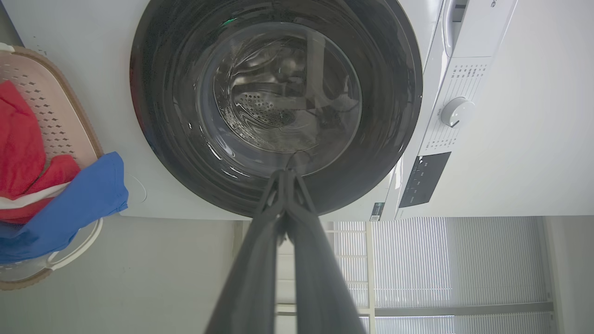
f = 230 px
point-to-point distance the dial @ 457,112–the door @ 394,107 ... 14 cm.
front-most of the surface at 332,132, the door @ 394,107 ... The door @ 394,107.
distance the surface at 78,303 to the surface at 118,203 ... 33 cm.
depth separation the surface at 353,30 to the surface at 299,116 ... 15 cm.
